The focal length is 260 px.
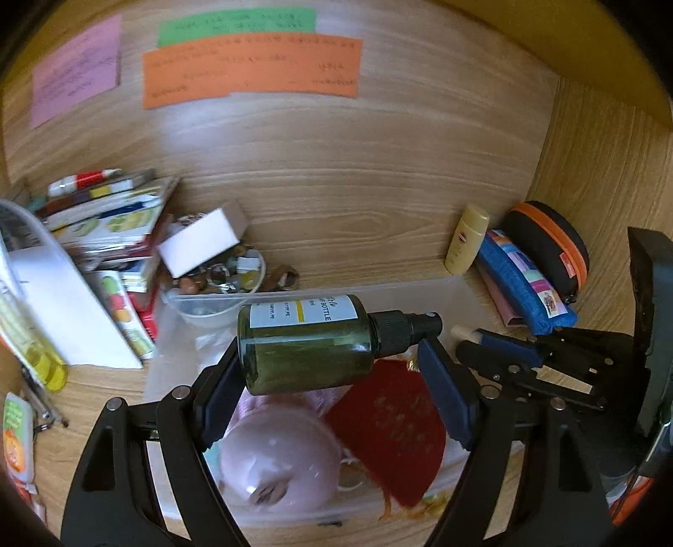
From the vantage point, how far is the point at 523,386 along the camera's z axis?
0.328ft

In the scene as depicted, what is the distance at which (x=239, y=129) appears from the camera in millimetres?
204

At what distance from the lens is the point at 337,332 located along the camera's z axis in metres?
0.096

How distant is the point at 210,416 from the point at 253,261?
189 mm

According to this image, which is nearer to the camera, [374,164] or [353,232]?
[374,164]

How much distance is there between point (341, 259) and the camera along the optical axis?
1.092 feet

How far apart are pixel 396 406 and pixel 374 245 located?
9.38 inches

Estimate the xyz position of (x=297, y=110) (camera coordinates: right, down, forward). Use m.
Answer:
(-0.037, -0.152, 0.207)

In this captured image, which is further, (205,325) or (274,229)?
(274,229)

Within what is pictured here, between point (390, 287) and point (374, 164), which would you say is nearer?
point (390, 287)

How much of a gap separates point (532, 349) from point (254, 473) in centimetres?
17.2

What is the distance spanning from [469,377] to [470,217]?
27.5 cm

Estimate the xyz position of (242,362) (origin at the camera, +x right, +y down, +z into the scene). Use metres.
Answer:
(-0.036, 0.034, 0.090)

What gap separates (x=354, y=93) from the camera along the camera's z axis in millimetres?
206

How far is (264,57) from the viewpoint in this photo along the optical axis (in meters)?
0.163

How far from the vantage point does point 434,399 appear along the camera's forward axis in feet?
0.290

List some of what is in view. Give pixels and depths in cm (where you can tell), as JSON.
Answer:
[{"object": "red pouch", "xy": [391, 429], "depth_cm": 11.1}, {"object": "dark green spray bottle", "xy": [311, 343], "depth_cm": 9.2}, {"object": "clear plastic bin", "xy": [412, 290]}, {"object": "white box", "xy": [202, 240], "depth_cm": 19.2}]

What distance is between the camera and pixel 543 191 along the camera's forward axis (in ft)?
0.982
